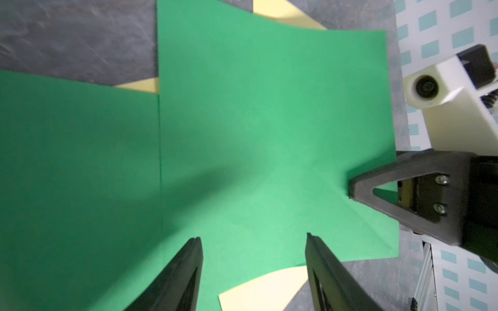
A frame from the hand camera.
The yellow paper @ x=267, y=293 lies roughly 82 mm from the fingertips.
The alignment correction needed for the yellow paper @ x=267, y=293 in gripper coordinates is 13 mm right and 79 mm down.
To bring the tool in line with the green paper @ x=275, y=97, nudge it right.
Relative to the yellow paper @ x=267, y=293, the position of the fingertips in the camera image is higher.
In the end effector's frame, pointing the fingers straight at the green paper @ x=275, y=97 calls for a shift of 21 mm right and 59 mm up.
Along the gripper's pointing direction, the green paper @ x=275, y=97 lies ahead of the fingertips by 88 mm.
